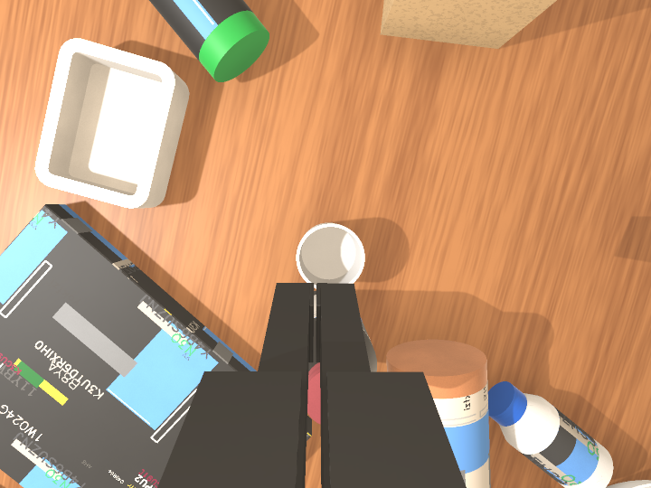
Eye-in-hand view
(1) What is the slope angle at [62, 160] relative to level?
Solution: 90 degrees.
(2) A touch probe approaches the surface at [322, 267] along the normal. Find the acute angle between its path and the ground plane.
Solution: 90 degrees.
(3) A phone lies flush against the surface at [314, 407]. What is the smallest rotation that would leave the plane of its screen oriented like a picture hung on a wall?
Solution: 90 degrees.
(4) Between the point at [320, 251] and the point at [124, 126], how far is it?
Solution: 17.0 centimeters.
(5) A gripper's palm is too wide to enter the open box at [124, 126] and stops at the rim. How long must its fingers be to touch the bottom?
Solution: 2.3 centimeters.
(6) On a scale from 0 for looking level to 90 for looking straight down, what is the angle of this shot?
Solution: 84 degrees.
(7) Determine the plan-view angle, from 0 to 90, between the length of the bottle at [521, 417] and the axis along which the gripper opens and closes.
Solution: 38 degrees.
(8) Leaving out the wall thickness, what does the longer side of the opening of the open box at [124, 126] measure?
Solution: 8.3 centimeters.
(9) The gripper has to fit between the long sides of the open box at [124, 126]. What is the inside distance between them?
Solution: 6.0 centimeters.
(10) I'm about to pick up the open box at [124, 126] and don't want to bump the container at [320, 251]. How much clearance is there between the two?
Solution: 10.8 centimeters.
